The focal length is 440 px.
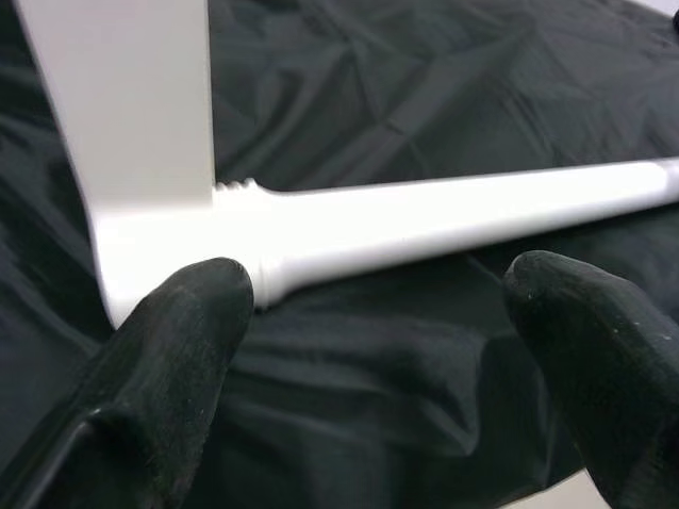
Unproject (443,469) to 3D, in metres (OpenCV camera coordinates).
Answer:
(0.036, 0.075, 0.150)

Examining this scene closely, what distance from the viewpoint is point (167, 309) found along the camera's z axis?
7.0 cm

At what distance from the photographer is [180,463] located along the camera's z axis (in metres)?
0.07

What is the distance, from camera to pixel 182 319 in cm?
7.0

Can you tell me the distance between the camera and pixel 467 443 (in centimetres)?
15.6

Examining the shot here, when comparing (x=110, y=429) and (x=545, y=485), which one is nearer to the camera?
(x=110, y=429)

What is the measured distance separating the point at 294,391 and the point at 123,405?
97 millimetres

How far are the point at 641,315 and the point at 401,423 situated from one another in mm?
105

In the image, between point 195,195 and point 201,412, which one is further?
point 195,195

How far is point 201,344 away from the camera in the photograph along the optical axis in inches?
2.86

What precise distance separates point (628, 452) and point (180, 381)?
0.07m

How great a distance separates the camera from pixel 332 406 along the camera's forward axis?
149 mm

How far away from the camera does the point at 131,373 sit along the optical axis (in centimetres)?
5.9

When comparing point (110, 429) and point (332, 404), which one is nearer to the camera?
point (110, 429)

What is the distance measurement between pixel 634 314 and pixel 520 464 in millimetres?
117

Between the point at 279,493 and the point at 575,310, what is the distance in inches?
4.04

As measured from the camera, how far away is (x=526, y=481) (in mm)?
156

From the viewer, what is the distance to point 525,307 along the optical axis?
9.1 centimetres

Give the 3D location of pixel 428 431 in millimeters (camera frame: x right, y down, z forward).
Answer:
(32, 63, 154)

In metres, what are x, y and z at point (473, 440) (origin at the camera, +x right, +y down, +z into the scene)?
(0.049, 0.068, 0.157)

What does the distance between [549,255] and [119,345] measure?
8.3cm
